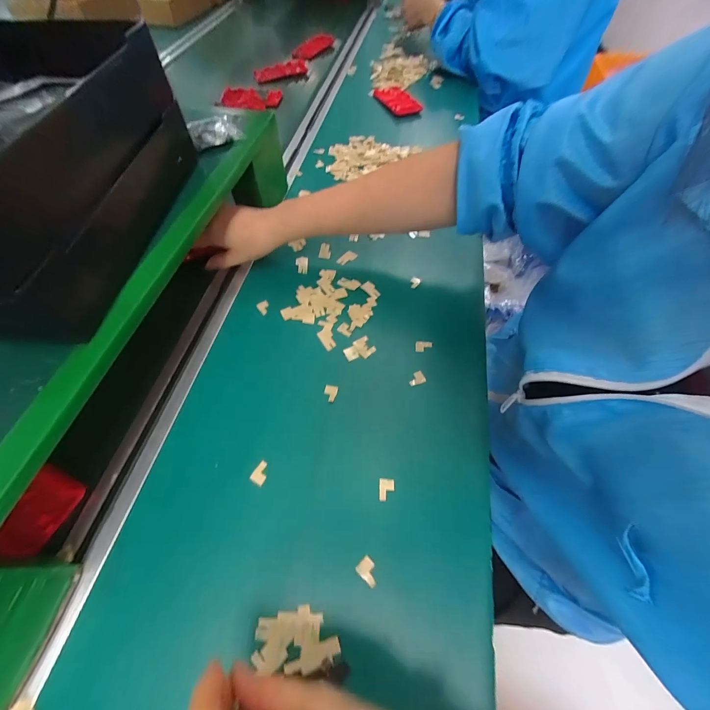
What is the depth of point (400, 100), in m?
0.657
